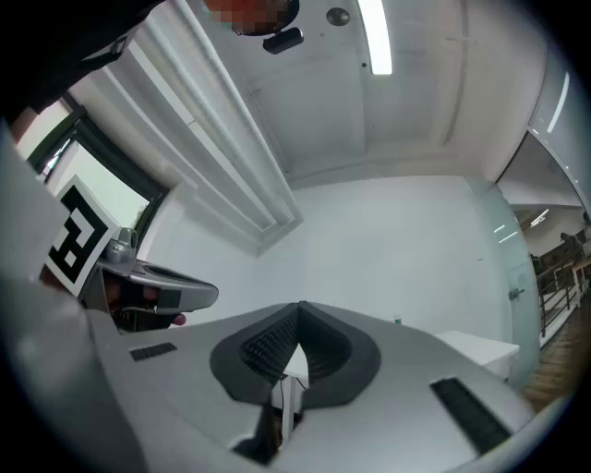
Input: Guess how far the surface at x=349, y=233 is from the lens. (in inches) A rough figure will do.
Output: About 48 inches.
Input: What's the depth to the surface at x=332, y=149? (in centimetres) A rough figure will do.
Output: About 200 centimetres.
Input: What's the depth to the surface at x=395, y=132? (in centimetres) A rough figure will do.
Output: About 163 centimetres.
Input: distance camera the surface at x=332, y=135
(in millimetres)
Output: About 1809 millimetres.
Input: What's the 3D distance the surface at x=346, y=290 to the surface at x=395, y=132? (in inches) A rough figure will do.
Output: About 96 inches.
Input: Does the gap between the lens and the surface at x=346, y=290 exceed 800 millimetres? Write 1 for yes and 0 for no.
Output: 1
